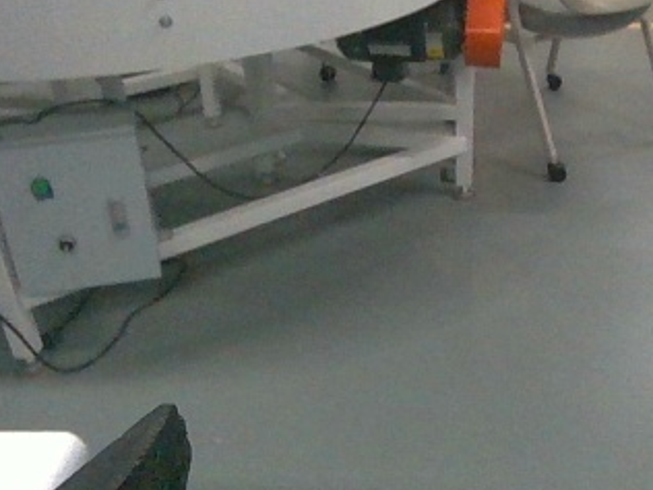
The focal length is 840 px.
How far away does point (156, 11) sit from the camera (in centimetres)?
139.6

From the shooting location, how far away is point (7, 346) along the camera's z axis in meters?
1.87

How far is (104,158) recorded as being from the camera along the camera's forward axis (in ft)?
5.18

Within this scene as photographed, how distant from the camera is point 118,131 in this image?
1.56 m

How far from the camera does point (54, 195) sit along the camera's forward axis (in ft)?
5.21
